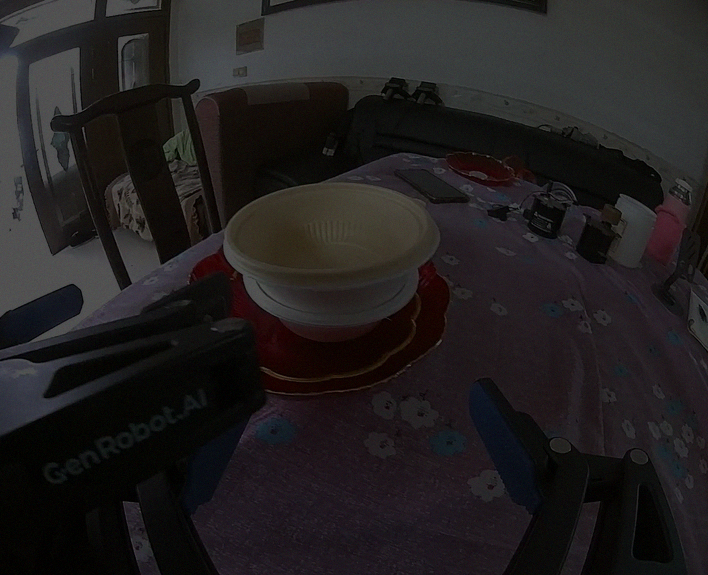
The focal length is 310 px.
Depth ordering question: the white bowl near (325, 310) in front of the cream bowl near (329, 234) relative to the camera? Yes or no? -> yes
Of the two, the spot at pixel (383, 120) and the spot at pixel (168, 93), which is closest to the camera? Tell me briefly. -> It looks like the spot at pixel (168, 93) is nearer.
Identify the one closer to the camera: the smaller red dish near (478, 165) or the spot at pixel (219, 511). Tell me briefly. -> It's the spot at pixel (219, 511).
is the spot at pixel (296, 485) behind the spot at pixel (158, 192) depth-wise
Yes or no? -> no
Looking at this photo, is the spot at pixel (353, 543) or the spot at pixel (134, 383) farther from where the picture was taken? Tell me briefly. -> My answer is the spot at pixel (353, 543).
